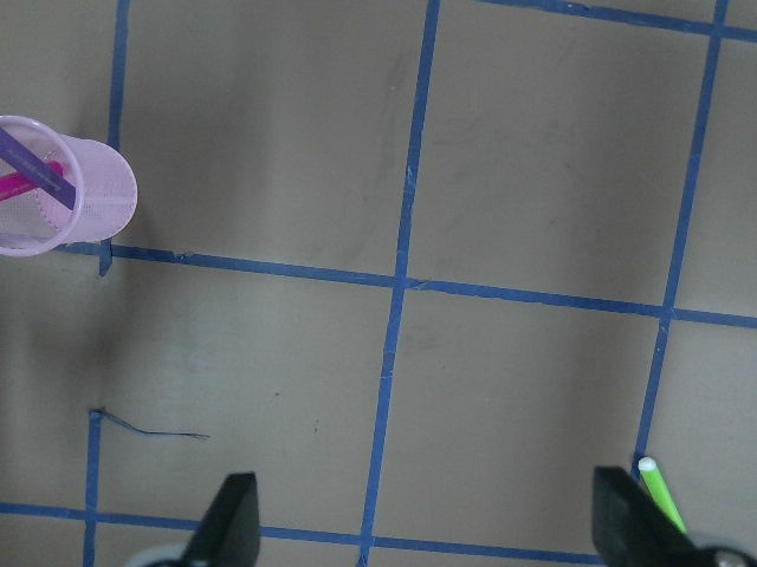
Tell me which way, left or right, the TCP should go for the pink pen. left
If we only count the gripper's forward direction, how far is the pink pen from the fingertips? 8.4 inches
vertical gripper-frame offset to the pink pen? 4.1 inches up
